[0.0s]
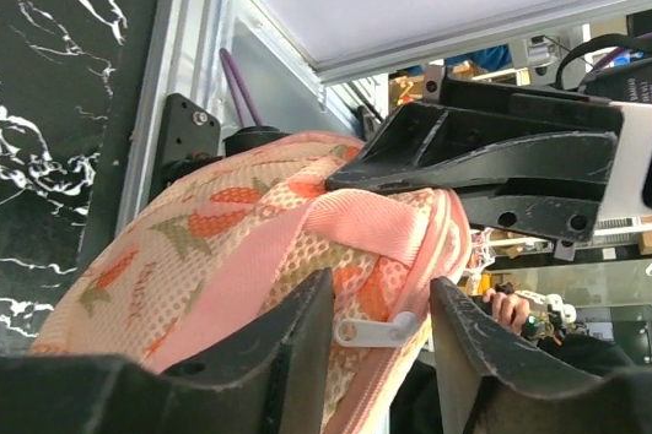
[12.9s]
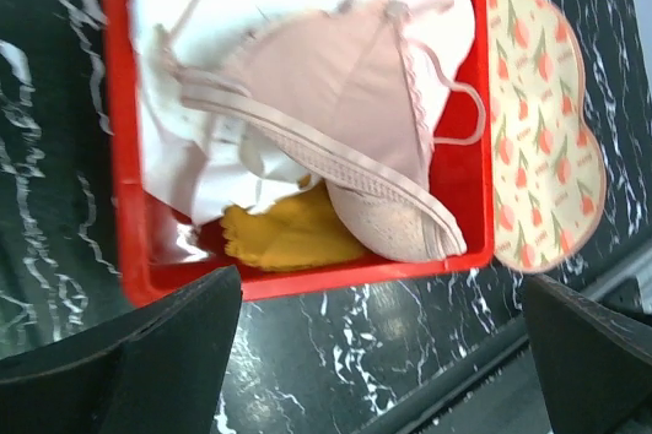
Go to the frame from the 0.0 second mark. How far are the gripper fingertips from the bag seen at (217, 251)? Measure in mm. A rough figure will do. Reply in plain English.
About 54 millimeters straight-line.
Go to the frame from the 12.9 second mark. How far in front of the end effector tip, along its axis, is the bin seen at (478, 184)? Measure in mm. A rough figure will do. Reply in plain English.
Around 217 millimeters forward.
